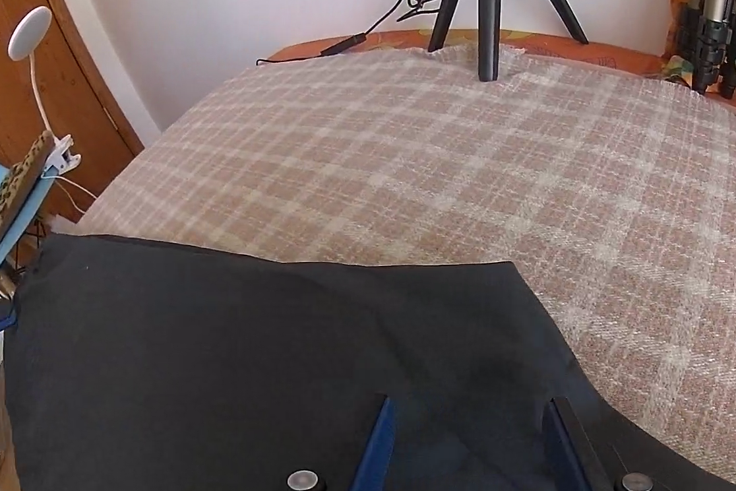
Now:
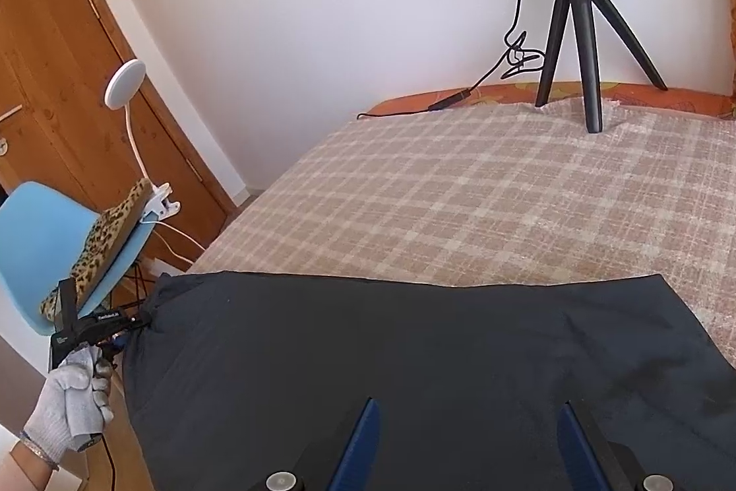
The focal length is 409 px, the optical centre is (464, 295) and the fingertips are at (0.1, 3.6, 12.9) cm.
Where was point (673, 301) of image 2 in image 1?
[526, 298]
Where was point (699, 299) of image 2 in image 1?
[574, 296]
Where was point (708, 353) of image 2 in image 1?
[572, 377]
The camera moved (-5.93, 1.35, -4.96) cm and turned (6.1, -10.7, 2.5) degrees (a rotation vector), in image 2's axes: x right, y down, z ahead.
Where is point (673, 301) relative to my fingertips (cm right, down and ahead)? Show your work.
Match in image 1: (526, 298)
Lens distortion: too large to triangulate
Depth ≈ 19.3 cm
Right of the camera ≈ 10.9 cm
Down from the camera ≈ 0.3 cm
Offset = (right, down, depth) - fingertips = (10.9, 0.3, 19.3) - (0.1, 3.6, 12.9) = (10.8, -3.3, 6.4) cm
Between the fingers? no
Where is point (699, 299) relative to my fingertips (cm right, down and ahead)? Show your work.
Match in image 1: (574, 296)
Lens distortion: too large to triangulate
Depth ≈ 22.0 cm
Right of the camera ≈ 14.4 cm
Down from the camera ≈ 0.3 cm
Offset = (right, down, depth) - fingertips = (14.4, 0.3, 22.0) - (0.1, 3.6, 12.9) = (14.3, -3.3, 9.1) cm
Between the fingers? no
